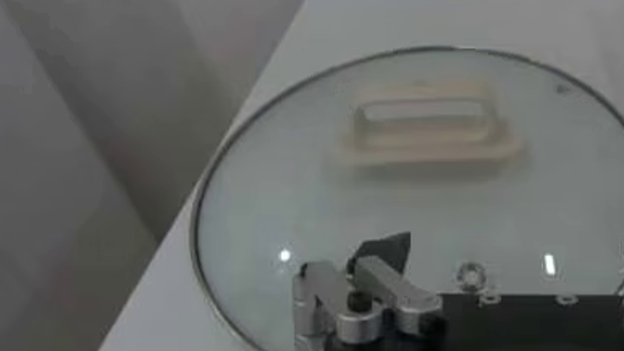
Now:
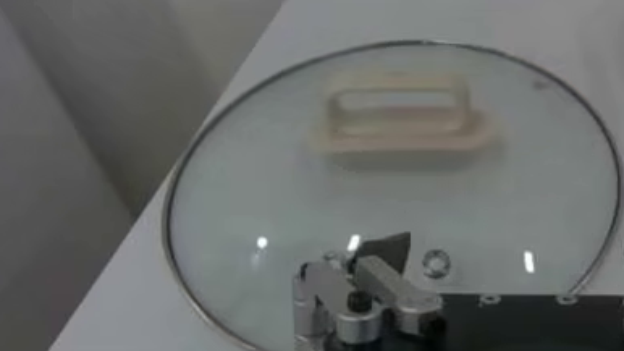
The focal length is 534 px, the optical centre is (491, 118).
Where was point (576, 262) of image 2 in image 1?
[610, 271]
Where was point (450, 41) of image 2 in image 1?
[468, 46]
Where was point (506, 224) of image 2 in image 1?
[537, 232]
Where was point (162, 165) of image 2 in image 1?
[178, 175]
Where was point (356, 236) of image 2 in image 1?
hidden
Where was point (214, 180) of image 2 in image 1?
[239, 194]
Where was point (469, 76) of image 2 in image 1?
[490, 82]
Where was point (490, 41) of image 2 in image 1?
[509, 45]
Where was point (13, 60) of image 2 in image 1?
[32, 75]
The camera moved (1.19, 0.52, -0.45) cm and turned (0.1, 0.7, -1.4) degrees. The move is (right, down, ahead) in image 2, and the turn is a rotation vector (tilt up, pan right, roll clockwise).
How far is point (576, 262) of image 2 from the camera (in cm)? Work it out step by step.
In image 1: (610, 271)
Lens distortion: small
Corrected for the turn = (610, 271) rotated by (-0.1, -0.7, 1.4) degrees = (599, 274)
Shift in x = 599 - 576 = 23 px
Pixels from centre = 599 - 491 = 108 px
Depth = (focal length * move right - pixels from centre * move ahead) / shift = (534 * 1.19 - 108 * (-0.45)) / 23 = (635.46 - (-48.6)) / 23 = 684.06 / 23 = 29.7 cm
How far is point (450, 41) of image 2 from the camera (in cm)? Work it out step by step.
In image 1: (468, 46)
Lens distortion: small
Corrected for the turn = (468, 46) rotated by (-0.1, -0.7, 1.4) degrees = (463, 46)
Shift in x = 463 - 450 = 13 px
Pixels from centre = 463 - 491 = -28 px
Depth = (focal length * move right - pixels from centre * move ahead) / shift = (534 * 1.19 - (-28) * (-0.45)) / 13 = (635.46 - 12.6) / 13 = 622.86 / 13 = 47.9 cm
